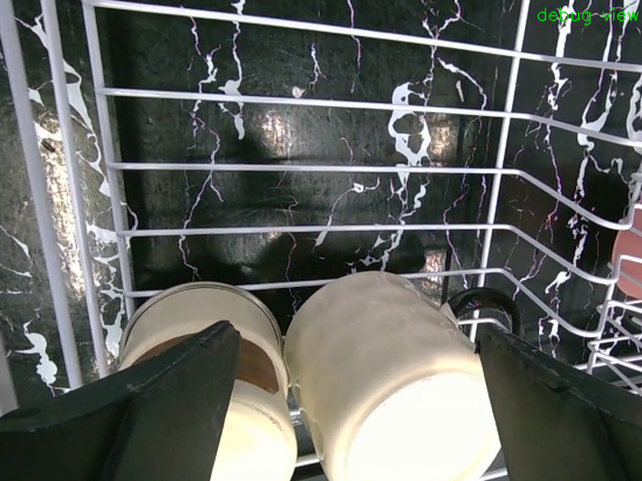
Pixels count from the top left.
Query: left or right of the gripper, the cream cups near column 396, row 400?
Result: right
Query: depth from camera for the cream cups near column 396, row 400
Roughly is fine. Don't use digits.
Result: seventeen centimetres
